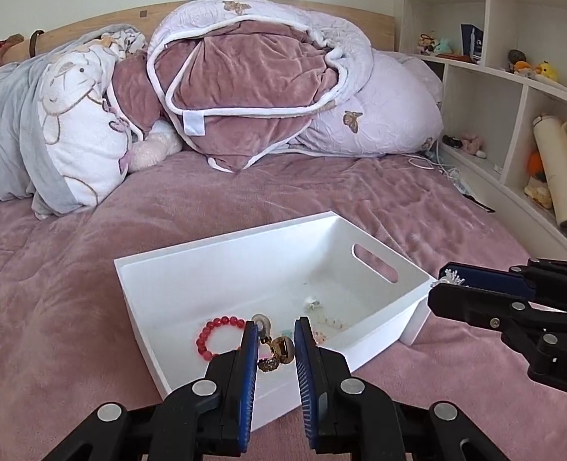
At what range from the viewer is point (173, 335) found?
311 millimetres

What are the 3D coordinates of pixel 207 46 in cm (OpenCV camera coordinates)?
(-17.8, -44.8, 62.9)

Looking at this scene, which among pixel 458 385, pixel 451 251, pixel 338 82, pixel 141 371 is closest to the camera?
pixel 141 371

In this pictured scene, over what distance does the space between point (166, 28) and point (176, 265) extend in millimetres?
631

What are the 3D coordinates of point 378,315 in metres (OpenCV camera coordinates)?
(0.082, 0.072, 0.247)

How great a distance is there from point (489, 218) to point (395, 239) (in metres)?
0.284

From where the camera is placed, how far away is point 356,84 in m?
0.737

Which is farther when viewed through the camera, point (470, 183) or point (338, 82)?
point (470, 183)

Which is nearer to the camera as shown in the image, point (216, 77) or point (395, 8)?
point (216, 77)

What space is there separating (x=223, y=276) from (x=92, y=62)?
57.2 centimetres

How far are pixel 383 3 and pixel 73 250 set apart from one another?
142.1cm

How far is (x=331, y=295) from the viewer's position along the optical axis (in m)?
0.412

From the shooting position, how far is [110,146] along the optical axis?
510 mm

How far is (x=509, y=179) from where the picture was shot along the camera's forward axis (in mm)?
644

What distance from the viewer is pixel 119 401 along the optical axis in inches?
8.46

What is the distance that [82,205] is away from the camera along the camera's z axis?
51.8 centimetres

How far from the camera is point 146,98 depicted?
63.9 cm

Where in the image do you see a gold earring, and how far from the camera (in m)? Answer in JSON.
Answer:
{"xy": [276, 350], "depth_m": 0.118}
